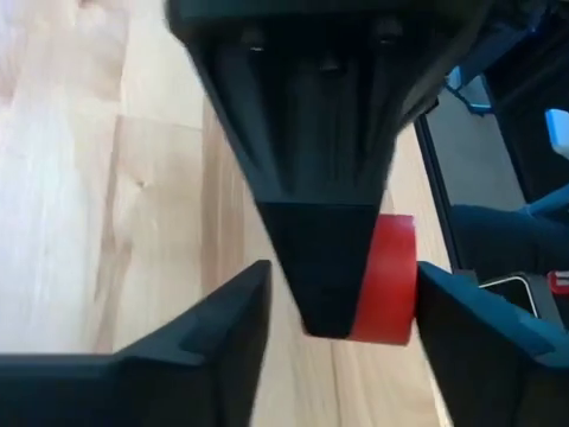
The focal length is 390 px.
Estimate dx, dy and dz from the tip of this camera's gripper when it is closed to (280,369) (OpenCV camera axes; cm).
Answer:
(-1.8, 5.9, 8.6)

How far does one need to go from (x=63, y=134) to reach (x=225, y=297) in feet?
0.538

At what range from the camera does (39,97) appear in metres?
0.203

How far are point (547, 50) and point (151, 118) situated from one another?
2650 millimetres

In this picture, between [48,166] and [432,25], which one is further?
[48,166]

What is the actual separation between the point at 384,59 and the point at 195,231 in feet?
0.511

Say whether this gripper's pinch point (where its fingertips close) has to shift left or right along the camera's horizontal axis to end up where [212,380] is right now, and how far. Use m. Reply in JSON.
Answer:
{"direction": "left", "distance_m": 0.027}

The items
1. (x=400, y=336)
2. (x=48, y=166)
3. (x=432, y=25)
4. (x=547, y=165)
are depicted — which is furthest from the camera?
(x=547, y=165)

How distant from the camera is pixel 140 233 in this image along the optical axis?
0.639 feet

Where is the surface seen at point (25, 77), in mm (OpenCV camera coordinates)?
(-133, -70, 204)

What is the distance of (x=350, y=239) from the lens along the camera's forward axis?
0.087 metres

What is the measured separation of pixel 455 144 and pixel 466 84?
0.653 meters

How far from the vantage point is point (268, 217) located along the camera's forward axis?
8.9 centimetres

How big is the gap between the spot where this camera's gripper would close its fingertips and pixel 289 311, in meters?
0.108

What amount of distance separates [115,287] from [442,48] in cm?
16.7

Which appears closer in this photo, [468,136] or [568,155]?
[568,155]

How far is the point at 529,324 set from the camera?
0.066m

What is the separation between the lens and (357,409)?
0.663 ft

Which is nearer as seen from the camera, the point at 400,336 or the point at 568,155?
the point at 400,336

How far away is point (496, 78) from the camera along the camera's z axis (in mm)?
2415

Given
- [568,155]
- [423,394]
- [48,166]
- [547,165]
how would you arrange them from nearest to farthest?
1. [48,166]
2. [423,394]
3. [568,155]
4. [547,165]

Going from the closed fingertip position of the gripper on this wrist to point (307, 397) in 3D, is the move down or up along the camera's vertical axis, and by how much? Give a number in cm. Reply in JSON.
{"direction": "down", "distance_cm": 7.4}

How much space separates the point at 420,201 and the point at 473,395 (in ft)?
0.779

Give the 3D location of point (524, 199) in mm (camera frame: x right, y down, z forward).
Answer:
(1305, -74, 2005)

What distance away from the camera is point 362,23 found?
6.3 cm

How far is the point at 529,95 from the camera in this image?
217.7cm

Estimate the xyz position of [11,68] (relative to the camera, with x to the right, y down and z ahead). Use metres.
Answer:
(-0.139, -0.074, 0.203)
